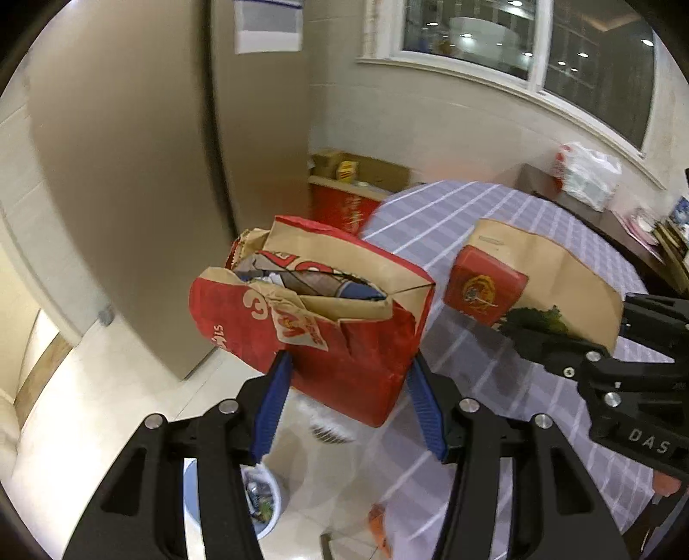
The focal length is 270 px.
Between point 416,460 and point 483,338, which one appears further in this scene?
point 483,338

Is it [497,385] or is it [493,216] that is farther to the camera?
[493,216]

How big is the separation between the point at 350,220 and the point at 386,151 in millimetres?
399

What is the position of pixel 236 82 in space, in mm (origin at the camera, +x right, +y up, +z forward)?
(-296, 548, 506)

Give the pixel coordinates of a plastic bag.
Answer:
(590, 172)

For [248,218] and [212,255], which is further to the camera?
[248,218]

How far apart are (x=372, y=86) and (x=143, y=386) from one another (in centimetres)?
163.0

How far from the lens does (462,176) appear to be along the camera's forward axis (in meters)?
1.082

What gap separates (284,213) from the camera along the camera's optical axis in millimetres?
1002

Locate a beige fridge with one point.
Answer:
(129,172)

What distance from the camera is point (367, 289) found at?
9.8cm

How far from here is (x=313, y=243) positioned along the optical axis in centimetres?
12.8

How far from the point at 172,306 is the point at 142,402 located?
47.2cm

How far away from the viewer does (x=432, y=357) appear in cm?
17.8

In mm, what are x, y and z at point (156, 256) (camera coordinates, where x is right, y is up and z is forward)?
(-488, 81, 548)

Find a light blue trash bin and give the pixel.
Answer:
(259, 496)

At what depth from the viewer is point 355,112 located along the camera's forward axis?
1110mm

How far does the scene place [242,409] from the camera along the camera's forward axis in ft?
0.236

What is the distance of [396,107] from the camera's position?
3.306 ft

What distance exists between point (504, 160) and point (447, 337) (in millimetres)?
1128
